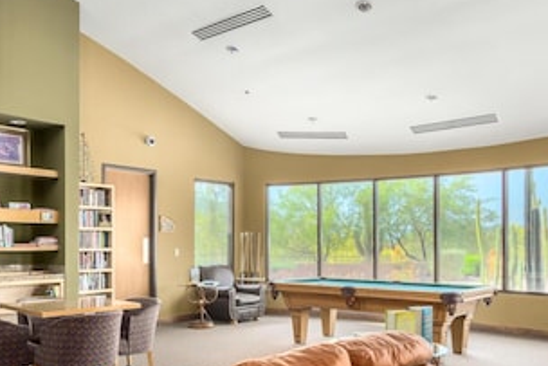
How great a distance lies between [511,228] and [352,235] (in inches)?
95.3

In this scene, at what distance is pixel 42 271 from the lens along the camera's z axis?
6.26 metres

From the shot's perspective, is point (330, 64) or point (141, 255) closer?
point (330, 64)

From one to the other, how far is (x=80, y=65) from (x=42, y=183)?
1.64m

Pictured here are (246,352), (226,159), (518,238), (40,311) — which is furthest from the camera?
(226,159)

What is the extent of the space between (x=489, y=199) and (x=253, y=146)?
3.90 metres

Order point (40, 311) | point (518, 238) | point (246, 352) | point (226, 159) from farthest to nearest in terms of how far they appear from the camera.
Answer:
point (226, 159), point (518, 238), point (246, 352), point (40, 311)

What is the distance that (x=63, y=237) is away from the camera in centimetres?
624

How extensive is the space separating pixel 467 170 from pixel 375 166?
1.41m

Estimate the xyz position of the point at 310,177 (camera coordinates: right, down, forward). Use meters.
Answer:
(0.60, -0.06, 9.50)

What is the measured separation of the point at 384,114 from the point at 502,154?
179cm

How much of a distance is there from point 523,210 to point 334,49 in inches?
144

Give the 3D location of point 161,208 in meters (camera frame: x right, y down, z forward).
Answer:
(-1.73, 0.40, 8.25)

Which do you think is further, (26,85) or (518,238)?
(518,238)

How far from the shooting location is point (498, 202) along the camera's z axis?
8.06m

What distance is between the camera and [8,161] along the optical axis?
621cm

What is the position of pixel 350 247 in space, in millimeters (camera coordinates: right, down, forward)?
(1259, 1114, 9253)

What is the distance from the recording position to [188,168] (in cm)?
874

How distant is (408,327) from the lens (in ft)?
15.1

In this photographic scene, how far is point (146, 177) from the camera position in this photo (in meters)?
8.19

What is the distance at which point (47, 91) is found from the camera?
20.4 ft

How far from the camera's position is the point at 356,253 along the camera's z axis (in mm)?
9204

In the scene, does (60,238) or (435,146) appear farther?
(435,146)
